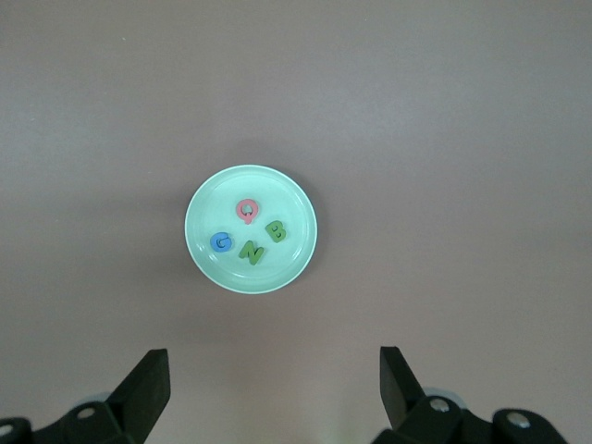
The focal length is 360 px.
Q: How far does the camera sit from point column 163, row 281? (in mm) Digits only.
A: 581
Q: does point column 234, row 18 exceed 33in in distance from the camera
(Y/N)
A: N
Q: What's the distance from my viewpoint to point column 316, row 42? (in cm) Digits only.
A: 50.7
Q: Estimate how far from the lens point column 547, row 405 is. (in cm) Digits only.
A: 62.4
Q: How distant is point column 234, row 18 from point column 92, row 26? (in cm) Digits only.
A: 20.4
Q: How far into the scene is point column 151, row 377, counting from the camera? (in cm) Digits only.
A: 13.1
